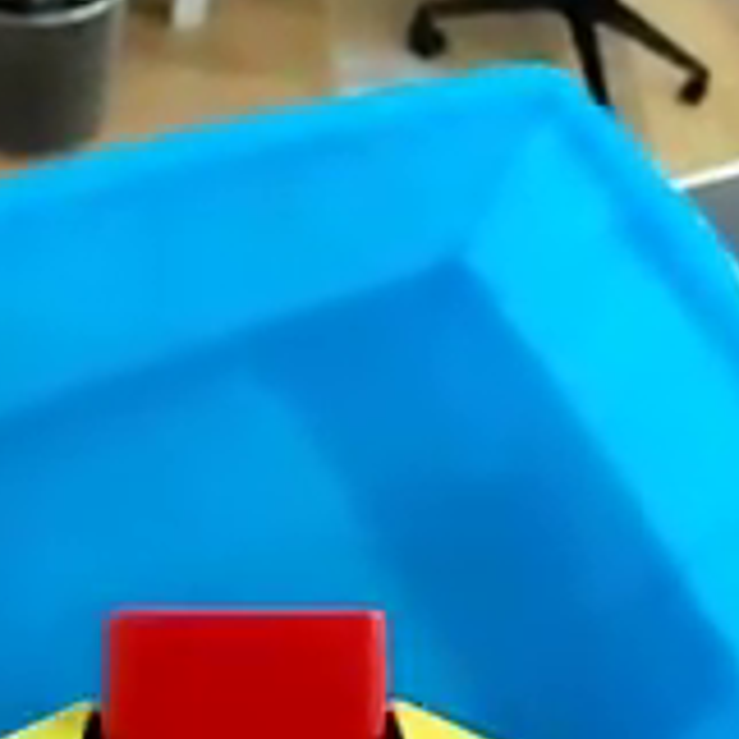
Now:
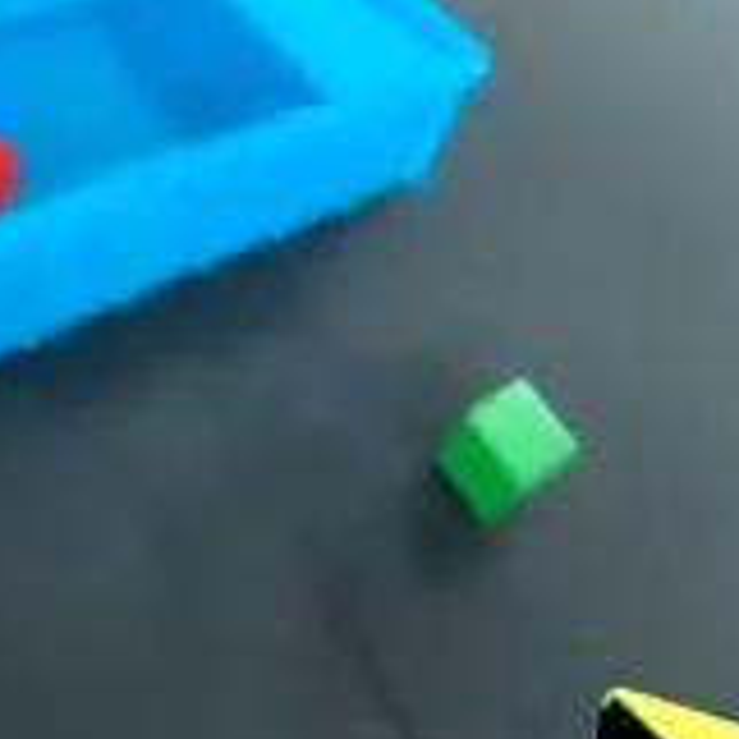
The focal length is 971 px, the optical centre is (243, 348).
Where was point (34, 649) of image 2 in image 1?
out of view
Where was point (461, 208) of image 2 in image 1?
out of view
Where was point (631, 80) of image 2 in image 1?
out of view
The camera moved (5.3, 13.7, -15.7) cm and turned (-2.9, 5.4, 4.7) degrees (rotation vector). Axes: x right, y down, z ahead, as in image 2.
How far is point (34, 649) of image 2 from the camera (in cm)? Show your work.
Same point in image 1: out of view, so can't triangulate
Depth ≈ 26.4 cm
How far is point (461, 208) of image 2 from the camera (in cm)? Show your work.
Same point in image 1: out of view, so can't triangulate
Depth ≈ 39.7 cm
